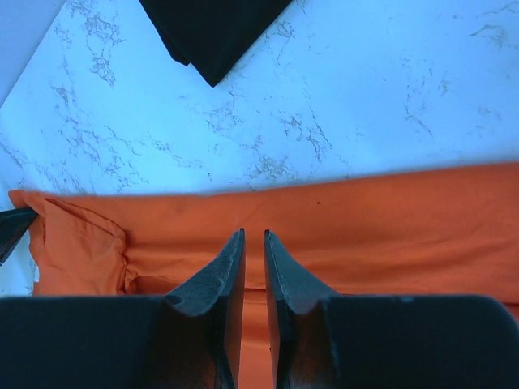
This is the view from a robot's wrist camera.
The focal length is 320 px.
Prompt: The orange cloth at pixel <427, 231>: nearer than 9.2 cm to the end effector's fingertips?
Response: no

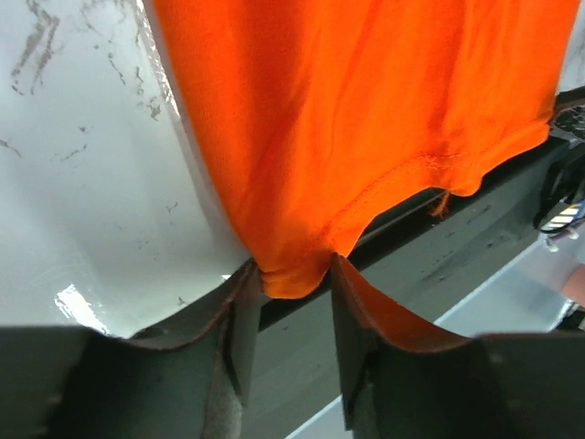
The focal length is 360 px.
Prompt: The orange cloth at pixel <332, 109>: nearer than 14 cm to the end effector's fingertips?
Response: yes

